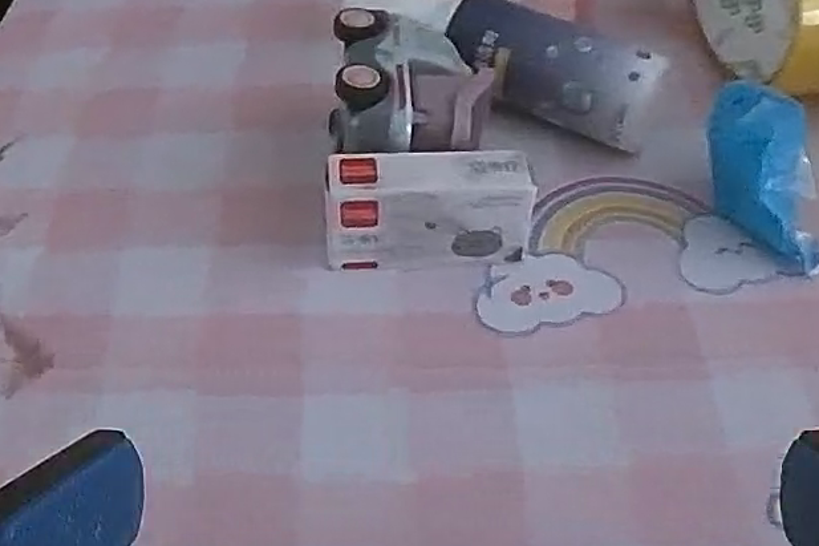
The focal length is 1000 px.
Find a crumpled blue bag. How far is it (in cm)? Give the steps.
Pixel: (759, 170)
Edge pixels: (748, 81), (771, 258)
Size in the image = √((771 − 748)² + (258 − 81)²) = 178 px
True size ≈ 5.3 cm
Distance = focal length × true size ÷ size in the image = 1000 × 5.3 ÷ 178 = 29.8 cm
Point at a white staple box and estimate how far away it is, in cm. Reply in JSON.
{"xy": [430, 205], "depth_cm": 26.4}
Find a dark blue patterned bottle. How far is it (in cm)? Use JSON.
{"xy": [575, 69], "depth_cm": 30.6}
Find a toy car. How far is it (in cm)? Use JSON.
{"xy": [381, 79], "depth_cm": 27.2}
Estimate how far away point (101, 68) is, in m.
0.341
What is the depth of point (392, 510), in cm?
22.2
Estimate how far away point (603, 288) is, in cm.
27.6
